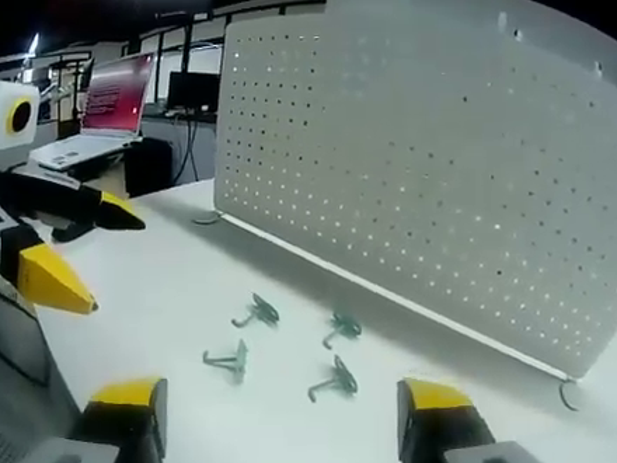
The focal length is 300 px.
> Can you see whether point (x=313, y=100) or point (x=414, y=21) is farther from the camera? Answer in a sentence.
I think point (x=313, y=100).
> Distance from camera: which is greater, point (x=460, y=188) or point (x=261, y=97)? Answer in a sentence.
The farther one is point (x=261, y=97).
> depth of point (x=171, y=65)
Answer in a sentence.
The depth is 400.6 centimetres.
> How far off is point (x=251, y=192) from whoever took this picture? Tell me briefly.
Looks like 50.0 centimetres.
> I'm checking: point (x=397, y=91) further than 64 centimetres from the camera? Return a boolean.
False
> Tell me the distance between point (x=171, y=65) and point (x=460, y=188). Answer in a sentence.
The distance is about 518.8 centimetres.
